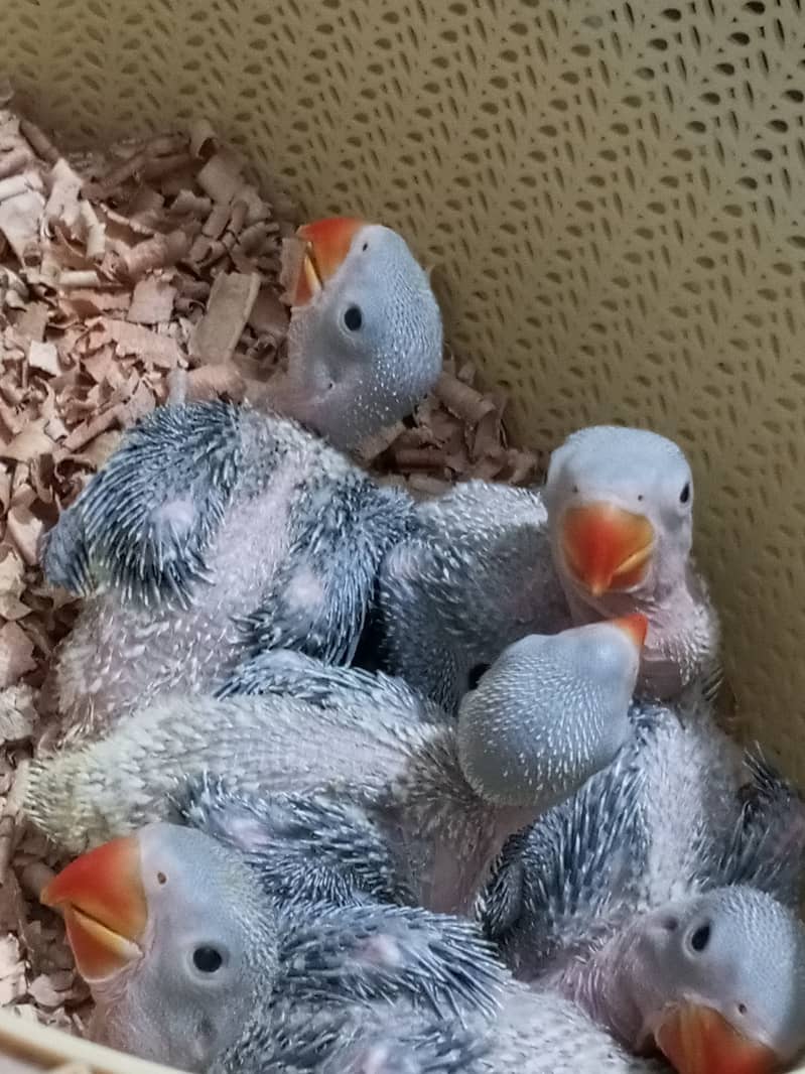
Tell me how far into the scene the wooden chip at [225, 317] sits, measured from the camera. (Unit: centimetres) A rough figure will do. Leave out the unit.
46

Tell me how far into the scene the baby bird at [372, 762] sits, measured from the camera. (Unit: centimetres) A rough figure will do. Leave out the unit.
37

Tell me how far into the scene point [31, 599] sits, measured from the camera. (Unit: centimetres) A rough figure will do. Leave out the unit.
42

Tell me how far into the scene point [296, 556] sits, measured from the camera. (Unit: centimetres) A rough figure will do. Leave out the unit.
40

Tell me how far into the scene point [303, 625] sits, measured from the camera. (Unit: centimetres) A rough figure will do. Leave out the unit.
39

